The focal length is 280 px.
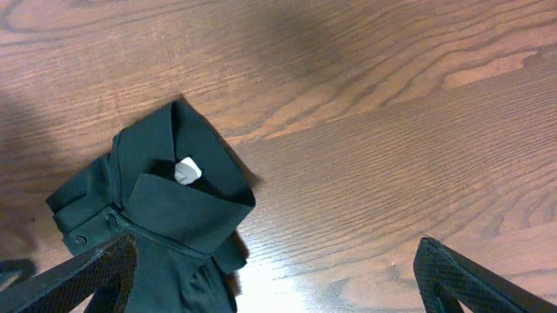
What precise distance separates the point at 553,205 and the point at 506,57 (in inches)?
7.10

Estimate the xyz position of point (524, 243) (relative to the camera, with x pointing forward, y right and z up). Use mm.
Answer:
(318, 282, -101)

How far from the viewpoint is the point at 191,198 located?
29.2 cm

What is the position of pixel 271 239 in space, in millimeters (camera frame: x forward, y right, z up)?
(329, -6, -98)

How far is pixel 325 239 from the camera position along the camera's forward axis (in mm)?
327

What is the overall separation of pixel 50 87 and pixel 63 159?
96 millimetres

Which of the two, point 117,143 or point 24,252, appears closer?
point 117,143

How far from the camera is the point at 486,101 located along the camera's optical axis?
1.096 ft

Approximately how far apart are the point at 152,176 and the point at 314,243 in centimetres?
19.3

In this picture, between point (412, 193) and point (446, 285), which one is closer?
point (446, 285)

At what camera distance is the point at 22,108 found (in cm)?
35.6

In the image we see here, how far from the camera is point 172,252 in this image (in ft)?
0.928

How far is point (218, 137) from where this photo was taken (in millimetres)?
343

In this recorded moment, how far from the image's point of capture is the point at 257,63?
0.349m

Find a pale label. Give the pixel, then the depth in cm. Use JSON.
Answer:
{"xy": [184, 170], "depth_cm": 31.5}

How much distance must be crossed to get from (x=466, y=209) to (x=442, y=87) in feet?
0.483

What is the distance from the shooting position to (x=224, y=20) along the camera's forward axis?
356mm
